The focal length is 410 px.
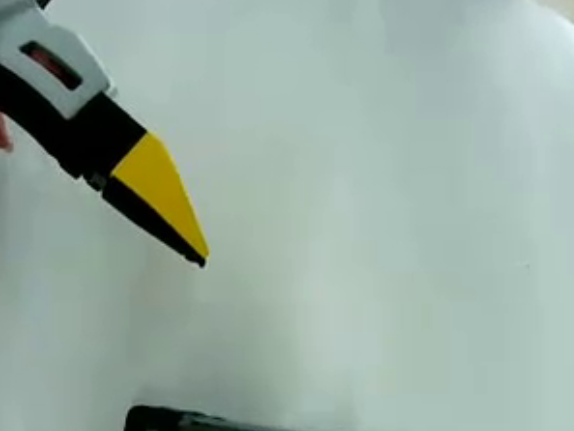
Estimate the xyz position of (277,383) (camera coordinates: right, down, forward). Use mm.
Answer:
(-4, 79, 182)

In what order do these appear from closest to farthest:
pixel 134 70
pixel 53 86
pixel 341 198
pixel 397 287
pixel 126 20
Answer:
pixel 53 86
pixel 397 287
pixel 341 198
pixel 134 70
pixel 126 20

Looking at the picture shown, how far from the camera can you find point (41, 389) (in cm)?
16.5

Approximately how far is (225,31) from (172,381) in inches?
9.86

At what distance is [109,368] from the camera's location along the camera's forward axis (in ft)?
0.575

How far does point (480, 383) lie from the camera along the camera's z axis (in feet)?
0.633

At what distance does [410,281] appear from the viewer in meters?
0.214

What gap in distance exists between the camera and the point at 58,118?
0.118 metres

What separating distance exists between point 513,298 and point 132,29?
32.6cm

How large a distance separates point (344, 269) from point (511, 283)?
108mm

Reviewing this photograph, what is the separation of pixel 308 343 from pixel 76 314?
4.72 inches

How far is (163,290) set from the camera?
19.6 centimetres

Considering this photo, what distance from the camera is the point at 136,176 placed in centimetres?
13.0

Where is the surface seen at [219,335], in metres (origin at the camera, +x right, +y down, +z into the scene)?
(-0.032, 0.057, 0.189)

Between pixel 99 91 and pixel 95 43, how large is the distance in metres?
0.202

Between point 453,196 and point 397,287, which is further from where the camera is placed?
point 453,196

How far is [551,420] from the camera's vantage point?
18.8 centimetres

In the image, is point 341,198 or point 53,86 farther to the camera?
point 341,198

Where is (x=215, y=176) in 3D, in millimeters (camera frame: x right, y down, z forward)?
(-39, -23, 230)

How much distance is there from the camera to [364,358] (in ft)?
0.630

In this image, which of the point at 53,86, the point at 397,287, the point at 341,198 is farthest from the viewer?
the point at 341,198

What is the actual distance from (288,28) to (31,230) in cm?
23.4
